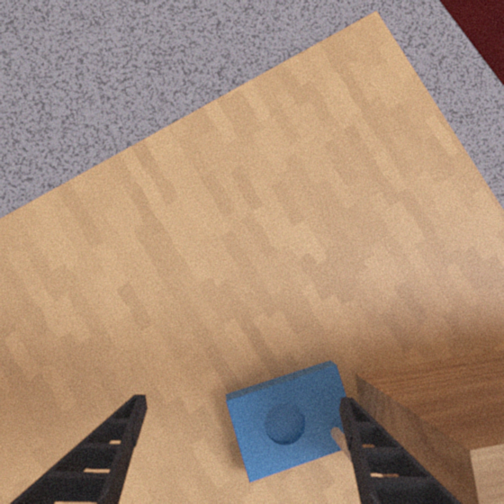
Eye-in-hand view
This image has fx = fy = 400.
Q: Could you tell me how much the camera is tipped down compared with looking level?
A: 84°
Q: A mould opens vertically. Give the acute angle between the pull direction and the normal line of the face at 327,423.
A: 0°
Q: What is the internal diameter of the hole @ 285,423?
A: 22 millimetres
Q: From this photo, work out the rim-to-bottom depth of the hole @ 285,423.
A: 5 millimetres
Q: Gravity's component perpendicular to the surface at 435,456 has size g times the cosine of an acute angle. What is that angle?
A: 90°
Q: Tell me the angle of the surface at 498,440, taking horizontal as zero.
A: 89°
